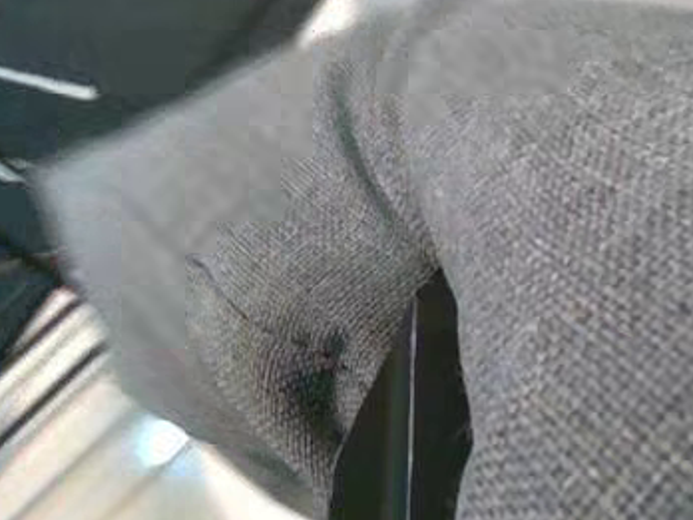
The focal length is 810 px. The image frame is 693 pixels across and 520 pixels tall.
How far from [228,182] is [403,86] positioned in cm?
3.0

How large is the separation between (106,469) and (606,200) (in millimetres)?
1262

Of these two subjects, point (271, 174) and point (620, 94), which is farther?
point (271, 174)

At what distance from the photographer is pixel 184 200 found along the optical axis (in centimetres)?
12.5

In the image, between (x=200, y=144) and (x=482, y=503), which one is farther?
(x=200, y=144)

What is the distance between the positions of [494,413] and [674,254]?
0.019 metres

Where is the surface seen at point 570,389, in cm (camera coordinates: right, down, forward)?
(1.7, 1.0, 6.0)

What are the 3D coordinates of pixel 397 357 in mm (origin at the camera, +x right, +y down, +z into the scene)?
(5, 9, 80)

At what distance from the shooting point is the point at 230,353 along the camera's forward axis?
0.110 metres

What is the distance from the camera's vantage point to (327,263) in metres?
0.107

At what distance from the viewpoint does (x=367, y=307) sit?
10.5cm

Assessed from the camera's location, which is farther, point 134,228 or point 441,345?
point 134,228

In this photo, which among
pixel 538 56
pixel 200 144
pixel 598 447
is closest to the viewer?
pixel 598 447

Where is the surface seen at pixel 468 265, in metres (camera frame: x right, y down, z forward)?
(0.011, 0.000, 0.074)

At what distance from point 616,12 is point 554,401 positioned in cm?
5.5

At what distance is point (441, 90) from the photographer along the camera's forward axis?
0.333 feet

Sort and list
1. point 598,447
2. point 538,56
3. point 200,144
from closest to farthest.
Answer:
1. point 598,447
2. point 538,56
3. point 200,144

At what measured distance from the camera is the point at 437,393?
0.073 m

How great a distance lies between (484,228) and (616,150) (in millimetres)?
14

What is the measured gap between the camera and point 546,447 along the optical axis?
0.060 meters

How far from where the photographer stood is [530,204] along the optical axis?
0.069 meters

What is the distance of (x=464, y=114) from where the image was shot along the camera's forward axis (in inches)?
3.54

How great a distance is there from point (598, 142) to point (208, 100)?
9.3 centimetres
